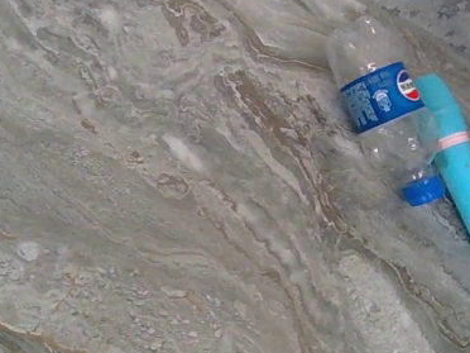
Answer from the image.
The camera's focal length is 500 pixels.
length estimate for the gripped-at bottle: 155mm
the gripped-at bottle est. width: 55mm
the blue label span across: 39mm
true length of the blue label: 56mm
